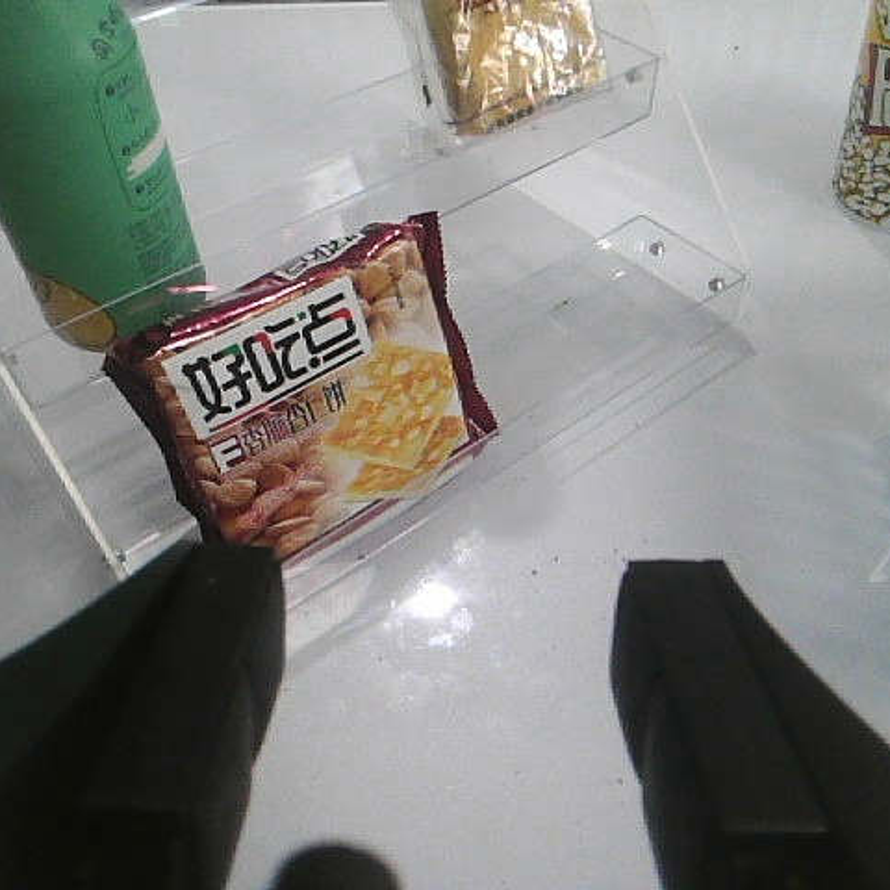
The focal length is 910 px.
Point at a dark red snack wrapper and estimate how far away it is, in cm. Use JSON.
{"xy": [306, 403], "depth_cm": 35.7}
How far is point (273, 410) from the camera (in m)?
0.350
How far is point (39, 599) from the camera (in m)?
0.402
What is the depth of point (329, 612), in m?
0.392
